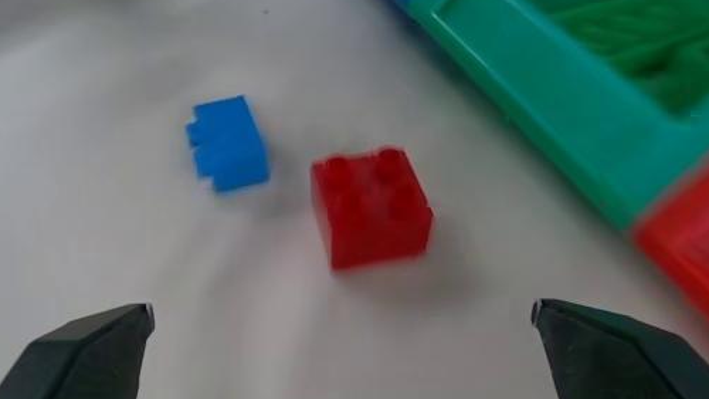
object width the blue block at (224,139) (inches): 0.9
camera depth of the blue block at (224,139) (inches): 7.7
